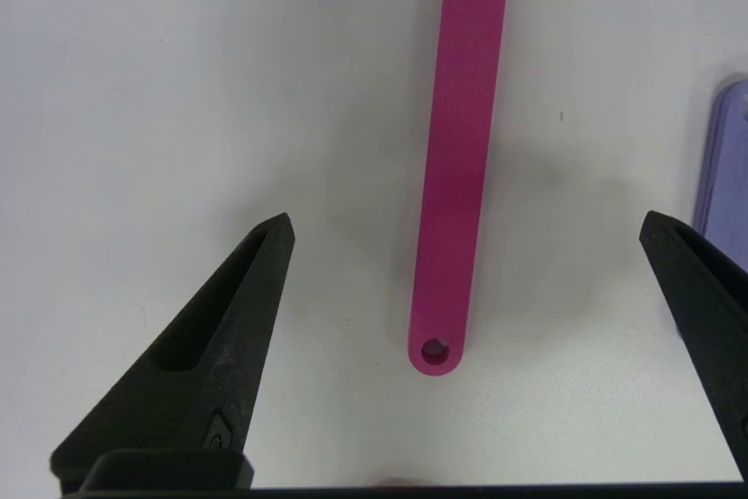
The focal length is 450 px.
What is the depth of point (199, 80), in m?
0.135
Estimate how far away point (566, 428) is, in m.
0.158
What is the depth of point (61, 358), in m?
0.147
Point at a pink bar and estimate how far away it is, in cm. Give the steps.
Location: (470, 33)
Edges: (425, 182), (482, 189)
Apparent size = sqrt((482 - 425)**2 + (189 - 182)**2) = 57 px
Real size ~ 1.7 cm
Depth = focal length * real size / apparent size = 450 * 1.7 / 57 = 13.4 cm
